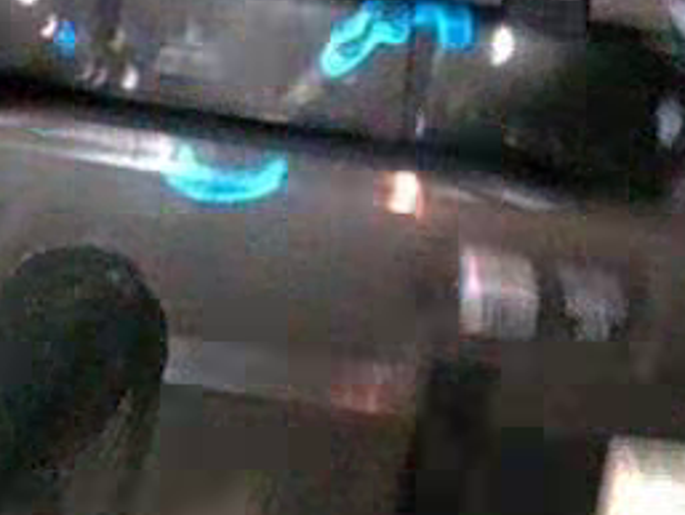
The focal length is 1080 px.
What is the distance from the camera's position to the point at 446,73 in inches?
23.79

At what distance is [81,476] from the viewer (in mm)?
81

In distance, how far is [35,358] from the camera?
82 millimetres

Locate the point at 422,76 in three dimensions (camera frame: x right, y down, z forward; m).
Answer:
(0.046, -0.102, 0.609)

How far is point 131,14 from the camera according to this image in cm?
63.4

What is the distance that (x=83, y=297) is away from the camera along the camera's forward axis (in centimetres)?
9.3

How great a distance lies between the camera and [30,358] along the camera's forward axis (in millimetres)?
81

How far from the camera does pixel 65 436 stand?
0.257 feet

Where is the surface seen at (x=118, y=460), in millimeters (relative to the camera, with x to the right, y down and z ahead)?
(-18, 17, 91)

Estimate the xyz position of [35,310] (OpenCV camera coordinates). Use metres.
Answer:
(-0.024, 0.004, 0.087)

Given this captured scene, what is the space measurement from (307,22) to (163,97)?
0.095 m

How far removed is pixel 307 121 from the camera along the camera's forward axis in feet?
2.054

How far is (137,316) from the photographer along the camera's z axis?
100 mm
